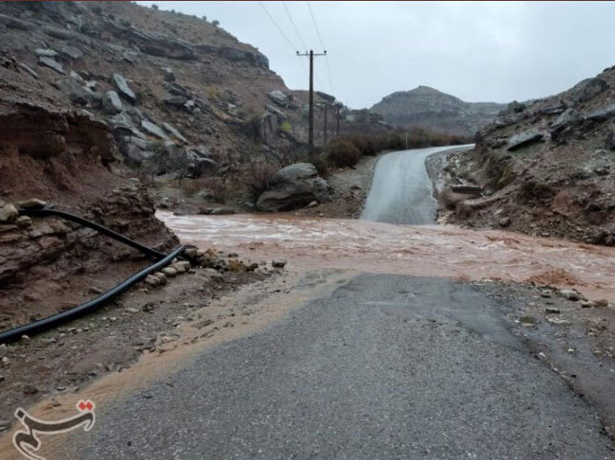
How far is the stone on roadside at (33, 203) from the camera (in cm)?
532.0
